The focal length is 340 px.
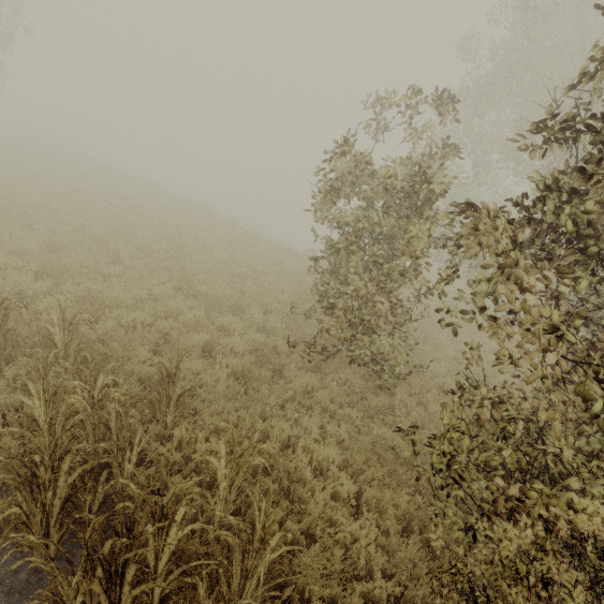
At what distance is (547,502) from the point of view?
238cm

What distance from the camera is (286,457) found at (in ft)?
18.2

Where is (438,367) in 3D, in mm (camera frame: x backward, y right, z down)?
(-8946, 3591, 1712)

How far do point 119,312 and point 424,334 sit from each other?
9247 mm

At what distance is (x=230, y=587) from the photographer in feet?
12.6

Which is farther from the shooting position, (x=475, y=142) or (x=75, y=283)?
(x=475, y=142)

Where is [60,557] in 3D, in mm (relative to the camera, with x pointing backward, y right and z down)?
(-3987, -2692, 2851)

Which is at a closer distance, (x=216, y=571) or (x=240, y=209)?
(x=216, y=571)

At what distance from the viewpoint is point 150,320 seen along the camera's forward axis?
309 inches

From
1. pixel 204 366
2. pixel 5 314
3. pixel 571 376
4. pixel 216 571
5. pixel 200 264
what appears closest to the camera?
pixel 571 376

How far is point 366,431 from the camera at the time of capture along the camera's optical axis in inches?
263

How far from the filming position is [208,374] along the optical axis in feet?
22.0

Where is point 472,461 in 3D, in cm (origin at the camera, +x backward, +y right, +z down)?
(-360, 180, 168)

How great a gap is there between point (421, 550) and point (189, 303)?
7.45 m

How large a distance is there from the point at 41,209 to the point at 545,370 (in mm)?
16873

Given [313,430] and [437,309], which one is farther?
[313,430]

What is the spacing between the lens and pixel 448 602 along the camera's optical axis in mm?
2349

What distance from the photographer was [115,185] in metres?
19.9

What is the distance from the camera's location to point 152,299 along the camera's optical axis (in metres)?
9.44

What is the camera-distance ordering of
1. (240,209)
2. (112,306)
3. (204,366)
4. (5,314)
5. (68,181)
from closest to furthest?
(5,314)
(204,366)
(112,306)
(68,181)
(240,209)
